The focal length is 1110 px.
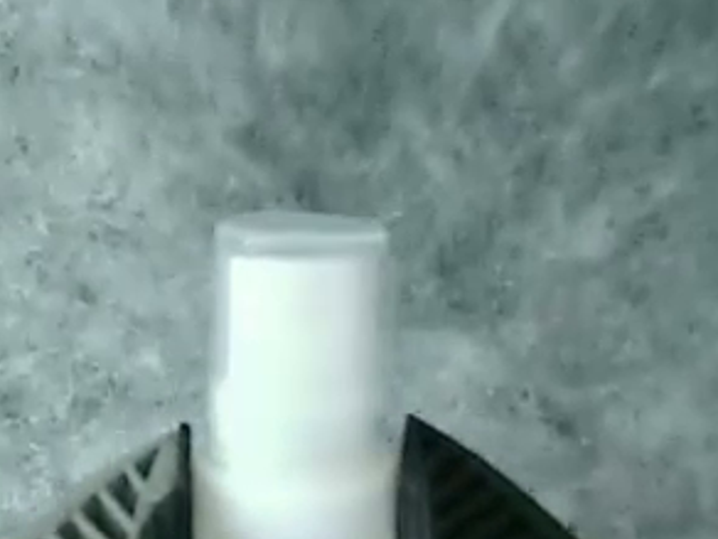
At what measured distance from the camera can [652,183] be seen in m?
0.140

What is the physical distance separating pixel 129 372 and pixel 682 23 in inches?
3.23

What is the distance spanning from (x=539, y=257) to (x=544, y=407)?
2.1cm

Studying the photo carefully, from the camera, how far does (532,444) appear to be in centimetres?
15.0

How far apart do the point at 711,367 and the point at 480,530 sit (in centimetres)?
5.2

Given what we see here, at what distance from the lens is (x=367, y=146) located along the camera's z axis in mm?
139

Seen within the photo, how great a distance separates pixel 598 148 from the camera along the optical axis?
139 mm

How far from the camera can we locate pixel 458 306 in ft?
0.476

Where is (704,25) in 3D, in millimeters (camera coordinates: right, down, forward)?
(41, -29, 135)

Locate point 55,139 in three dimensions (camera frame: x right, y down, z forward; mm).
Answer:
(-38, -16, 138)

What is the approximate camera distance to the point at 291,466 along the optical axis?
0.121m

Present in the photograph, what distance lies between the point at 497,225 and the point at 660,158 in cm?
2.1

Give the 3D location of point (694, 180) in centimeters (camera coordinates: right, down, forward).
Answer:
(4.2, -1.1, 14.0)

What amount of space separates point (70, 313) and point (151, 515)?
4.0 centimetres

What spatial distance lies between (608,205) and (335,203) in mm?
34

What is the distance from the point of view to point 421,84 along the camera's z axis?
0.137 m

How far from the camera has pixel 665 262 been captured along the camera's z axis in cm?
14.3

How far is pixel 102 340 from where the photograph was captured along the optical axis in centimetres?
14.6
